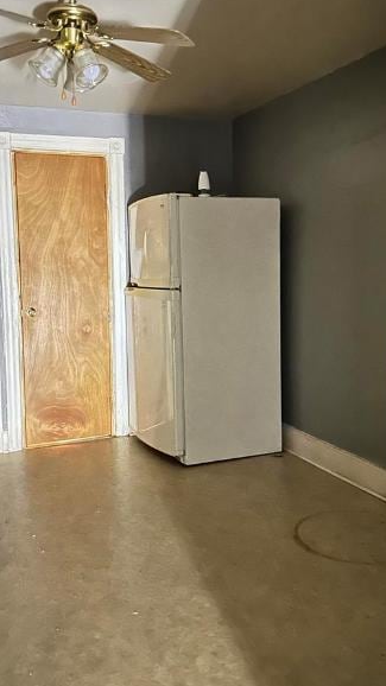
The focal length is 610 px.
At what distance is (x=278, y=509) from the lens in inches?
117

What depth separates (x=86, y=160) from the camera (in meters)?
3.99

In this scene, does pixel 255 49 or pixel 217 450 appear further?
pixel 217 450

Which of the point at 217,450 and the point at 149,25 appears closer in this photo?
the point at 149,25

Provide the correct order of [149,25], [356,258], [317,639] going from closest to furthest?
[317,639], [149,25], [356,258]

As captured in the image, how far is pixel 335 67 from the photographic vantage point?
10.4 feet

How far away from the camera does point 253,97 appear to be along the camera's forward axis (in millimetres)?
3754

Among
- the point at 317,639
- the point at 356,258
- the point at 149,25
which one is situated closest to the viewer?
the point at 317,639

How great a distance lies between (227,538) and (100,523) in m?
0.60

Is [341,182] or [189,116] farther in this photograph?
[189,116]

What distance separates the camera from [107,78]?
319 cm

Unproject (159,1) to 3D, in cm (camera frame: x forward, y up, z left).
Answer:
(232, 130, 13)

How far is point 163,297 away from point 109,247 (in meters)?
0.78

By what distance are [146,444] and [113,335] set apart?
2.54 ft

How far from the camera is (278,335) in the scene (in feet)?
12.2

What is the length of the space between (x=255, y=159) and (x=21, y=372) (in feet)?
6.85

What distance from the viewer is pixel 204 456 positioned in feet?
11.8

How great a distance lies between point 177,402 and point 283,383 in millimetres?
784

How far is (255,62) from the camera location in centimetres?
307

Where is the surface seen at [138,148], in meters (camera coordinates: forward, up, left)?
(4.12, 1.31, 0.37)

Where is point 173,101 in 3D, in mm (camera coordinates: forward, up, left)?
(3743, 1485, 117)

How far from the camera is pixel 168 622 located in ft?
6.80

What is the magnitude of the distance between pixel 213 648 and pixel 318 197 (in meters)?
2.43
